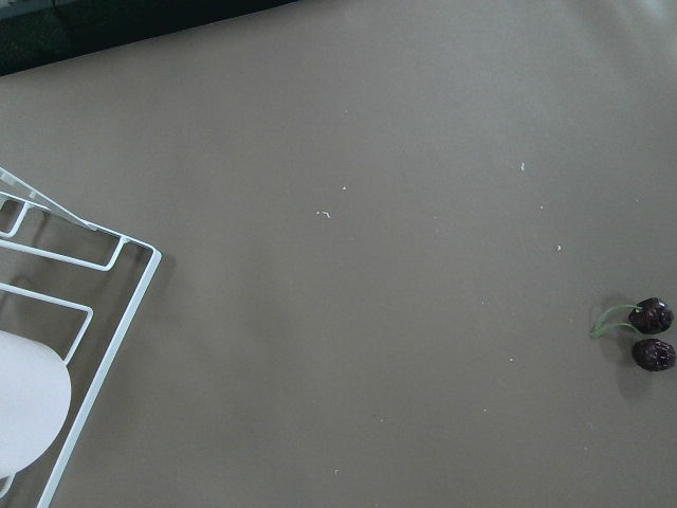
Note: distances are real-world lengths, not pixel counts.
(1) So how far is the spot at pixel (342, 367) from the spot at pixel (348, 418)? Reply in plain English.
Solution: Just about 3.5 centimetres.
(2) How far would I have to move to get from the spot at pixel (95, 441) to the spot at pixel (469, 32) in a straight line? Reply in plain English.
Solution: Straight line: 43.8 centimetres.
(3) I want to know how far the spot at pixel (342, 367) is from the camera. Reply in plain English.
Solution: Somewhere near 35.6 centimetres.
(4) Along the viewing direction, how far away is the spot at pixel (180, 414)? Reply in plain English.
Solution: It's about 34.4 centimetres away.
